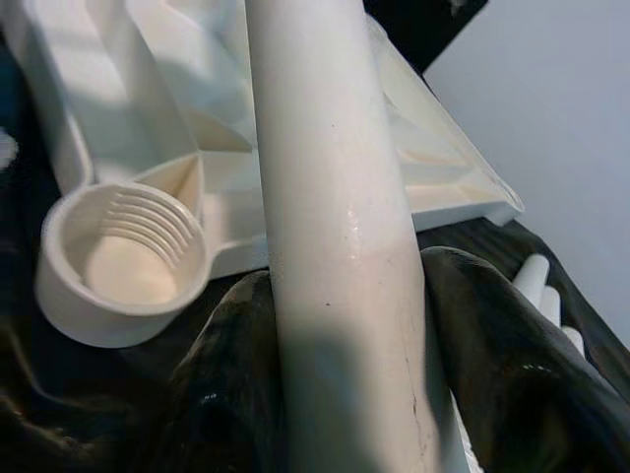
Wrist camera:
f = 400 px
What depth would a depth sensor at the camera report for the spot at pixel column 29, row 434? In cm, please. 10.5 cm
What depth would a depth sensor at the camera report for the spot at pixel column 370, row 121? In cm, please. 9.0 cm
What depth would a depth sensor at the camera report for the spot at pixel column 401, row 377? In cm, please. 7.2 cm
